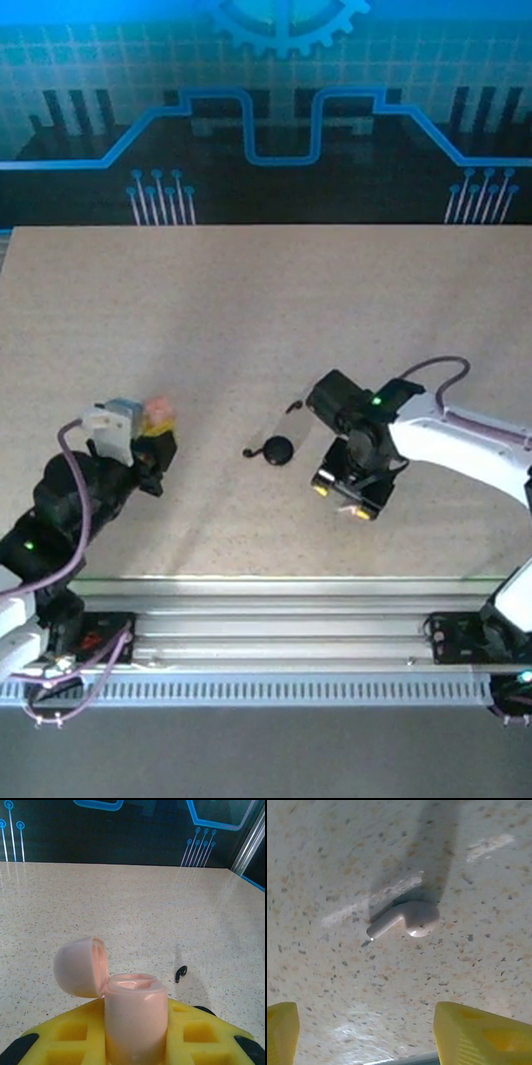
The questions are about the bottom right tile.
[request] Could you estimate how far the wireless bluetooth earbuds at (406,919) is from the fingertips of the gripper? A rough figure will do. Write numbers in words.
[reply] Four centimetres.
